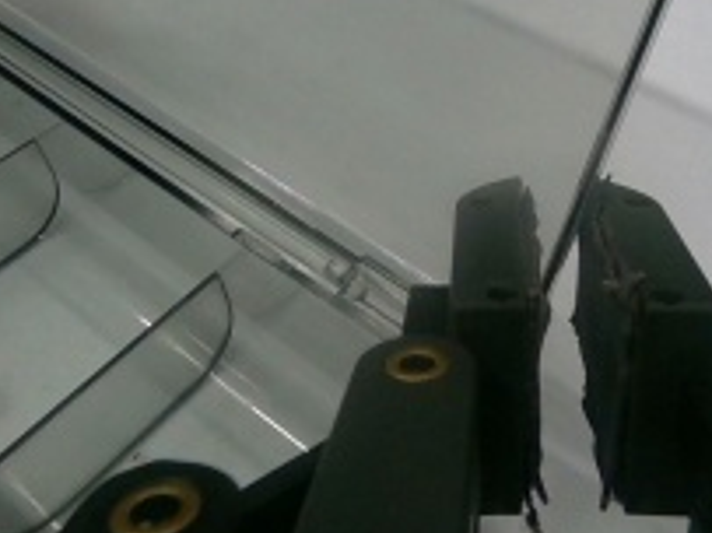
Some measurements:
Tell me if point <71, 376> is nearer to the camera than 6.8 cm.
No.
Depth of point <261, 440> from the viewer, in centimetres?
15.5
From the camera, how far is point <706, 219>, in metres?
0.177
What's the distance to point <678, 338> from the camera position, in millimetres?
69
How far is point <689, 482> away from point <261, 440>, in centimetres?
9.8
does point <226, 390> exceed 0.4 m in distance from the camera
No.
